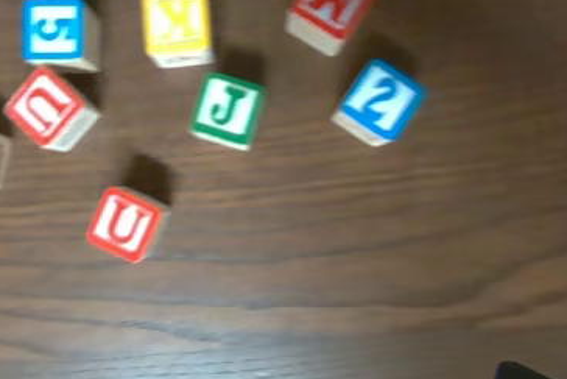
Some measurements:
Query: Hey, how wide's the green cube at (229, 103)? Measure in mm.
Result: 30 mm
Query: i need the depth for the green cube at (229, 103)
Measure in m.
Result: 0.245 m
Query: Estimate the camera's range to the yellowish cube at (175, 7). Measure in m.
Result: 0.244 m
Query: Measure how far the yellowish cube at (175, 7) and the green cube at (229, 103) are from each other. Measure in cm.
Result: 5.4 cm
